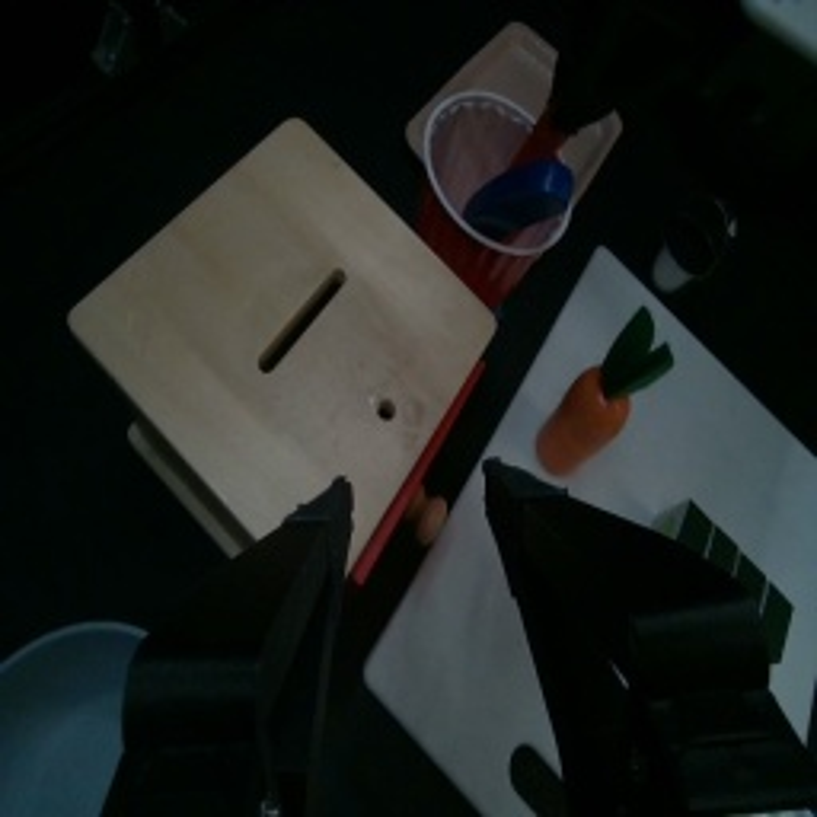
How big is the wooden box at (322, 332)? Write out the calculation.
Real size ≈ 14.7 cm
Edge pixels: (186, 463), (419, 240)
Size in pixels = √((419 - 186)² + (463 - 240)²) = 323 px
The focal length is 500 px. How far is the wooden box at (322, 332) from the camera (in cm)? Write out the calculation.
Distance = focal length × real size / size in pixels = 500 × 14.7 / 323 = 22.8 cm
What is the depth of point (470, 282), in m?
0.318
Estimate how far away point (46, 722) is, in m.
0.247
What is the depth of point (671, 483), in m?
0.402
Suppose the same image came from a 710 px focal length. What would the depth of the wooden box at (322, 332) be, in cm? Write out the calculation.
Distance = focal length × real size / size in pixels = 710 × 14.7 / 323 = 32.3 cm
